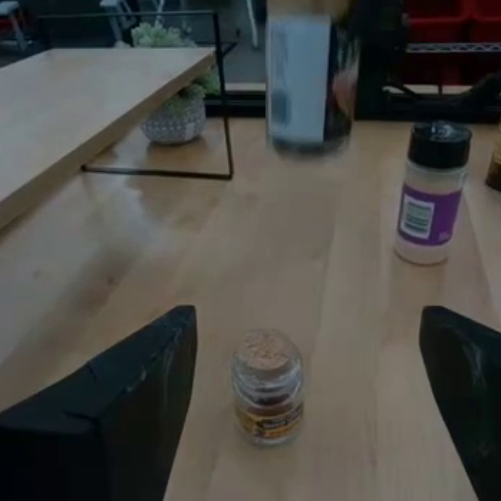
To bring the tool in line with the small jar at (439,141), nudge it right.
